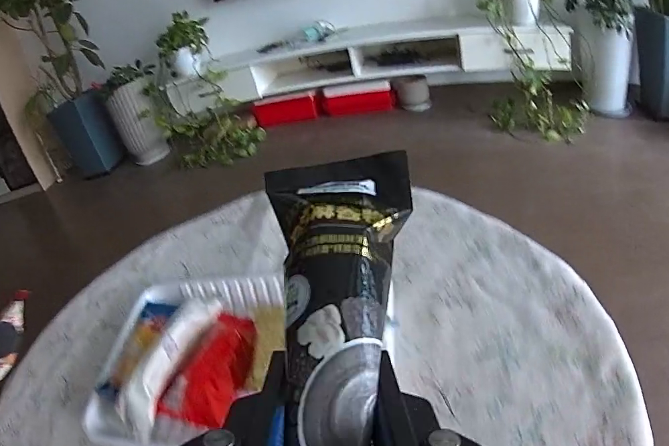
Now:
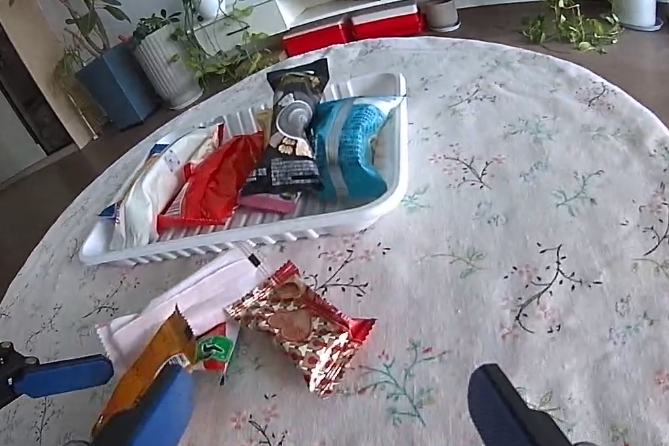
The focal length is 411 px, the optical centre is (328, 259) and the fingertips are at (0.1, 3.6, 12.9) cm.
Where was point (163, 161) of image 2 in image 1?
[163, 349]
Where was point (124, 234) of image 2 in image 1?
[124, 420]
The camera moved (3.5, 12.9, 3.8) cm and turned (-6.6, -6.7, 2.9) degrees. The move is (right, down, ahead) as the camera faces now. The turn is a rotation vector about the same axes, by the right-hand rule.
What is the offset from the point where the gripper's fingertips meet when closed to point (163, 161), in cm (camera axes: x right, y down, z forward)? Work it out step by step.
Same point in image 1: (163, 349)
Lens distortion: too large to triangulate
Depth ≈ 32.4 cm
Right of the camera ≈ -14.1 cm
Down from the camera ≈ -8.5 cm
From the fingertips = (right, down, depth) - fingertips = (-14.1, -8.5, 32.4) - (0.1, 3.6, 12.9) = (-14.2, -12.1, 19.5) cm
Between the fingers? no
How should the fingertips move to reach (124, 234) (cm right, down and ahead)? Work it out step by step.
Same point in image 1: (124, 420)
Lens distortion: too large to triangulate
Depth ≈ 29.6 cm
Right of the camera ≈ -16.1 cm
Down from the camera ≈ -2.1 cm
From the fingertips = (right, down, depth) - fingertips = (-16.1, -2.1, 29.6) - (0.1, 3.6, 12.9) = (-16.2, -5.7, 16.7) cm
Between the fingers? no
